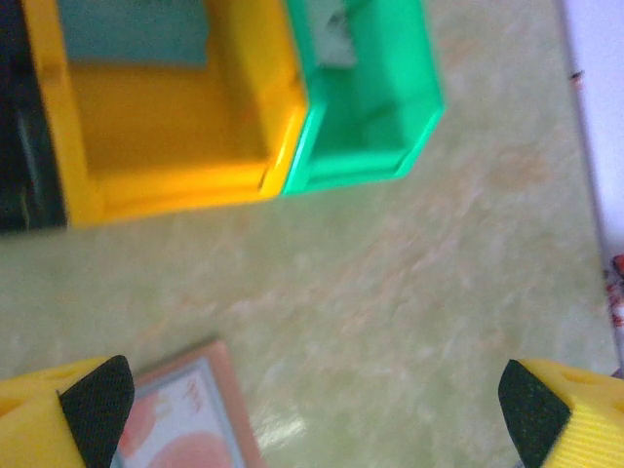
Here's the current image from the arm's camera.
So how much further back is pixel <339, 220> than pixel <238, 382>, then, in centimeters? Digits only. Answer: 5.8
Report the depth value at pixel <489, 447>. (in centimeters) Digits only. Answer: 39.6
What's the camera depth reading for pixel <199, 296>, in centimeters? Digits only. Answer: 25.0
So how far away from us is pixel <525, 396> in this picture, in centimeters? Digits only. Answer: 8.4
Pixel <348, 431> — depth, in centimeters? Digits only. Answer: 30.3
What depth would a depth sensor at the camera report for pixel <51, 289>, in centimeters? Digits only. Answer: 20.7
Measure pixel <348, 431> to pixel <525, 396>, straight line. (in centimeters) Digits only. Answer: 25.1
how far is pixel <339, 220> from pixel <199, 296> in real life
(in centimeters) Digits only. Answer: 12.8
